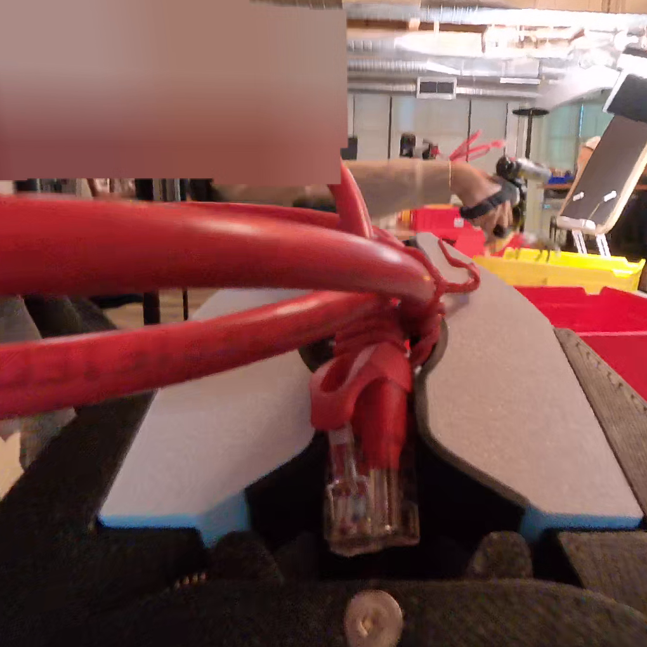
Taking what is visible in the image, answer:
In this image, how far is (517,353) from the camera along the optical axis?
87mm

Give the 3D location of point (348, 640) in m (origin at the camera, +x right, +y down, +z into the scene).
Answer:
(0.003, 0.030, 0.053)

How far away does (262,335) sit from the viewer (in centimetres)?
7.0

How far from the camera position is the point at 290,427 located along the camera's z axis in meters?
0.078

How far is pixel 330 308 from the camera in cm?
7.7

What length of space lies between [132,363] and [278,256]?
20 millimetres

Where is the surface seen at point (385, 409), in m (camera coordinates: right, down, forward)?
(0.010, 0.013, 0.080)

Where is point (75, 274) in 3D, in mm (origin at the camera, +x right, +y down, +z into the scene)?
(-21, -4, 45)

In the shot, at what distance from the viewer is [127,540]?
6.6 cm

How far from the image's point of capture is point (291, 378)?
86mm

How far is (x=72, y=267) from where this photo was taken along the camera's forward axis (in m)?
0.045

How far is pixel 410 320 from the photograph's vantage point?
89 millimetres

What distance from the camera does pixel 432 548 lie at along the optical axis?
0.298 feet
